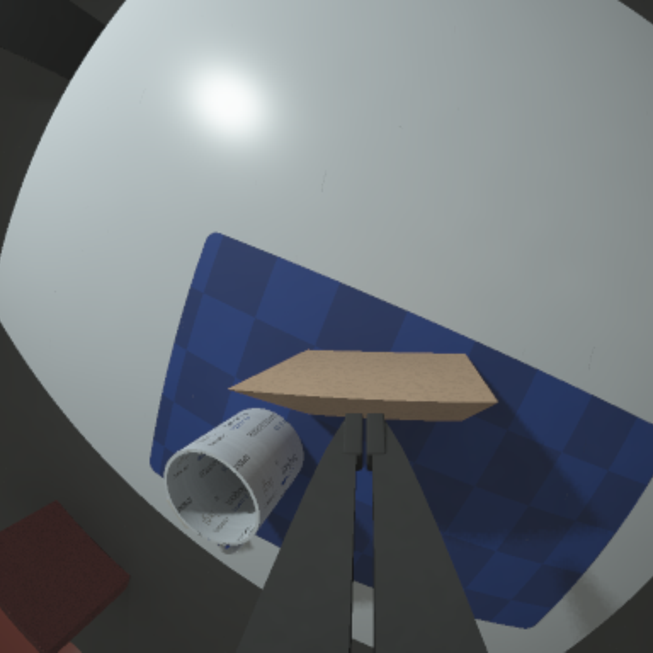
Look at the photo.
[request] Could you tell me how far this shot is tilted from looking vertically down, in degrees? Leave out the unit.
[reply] 16
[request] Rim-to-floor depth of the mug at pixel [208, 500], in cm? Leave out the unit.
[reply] 8.2
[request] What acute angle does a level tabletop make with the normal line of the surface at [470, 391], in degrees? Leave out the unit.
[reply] 0
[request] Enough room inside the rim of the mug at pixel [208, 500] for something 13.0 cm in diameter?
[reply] No
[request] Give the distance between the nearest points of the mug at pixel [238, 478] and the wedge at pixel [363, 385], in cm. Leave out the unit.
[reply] 1.9
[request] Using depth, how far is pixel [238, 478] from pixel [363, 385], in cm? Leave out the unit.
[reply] 18.3
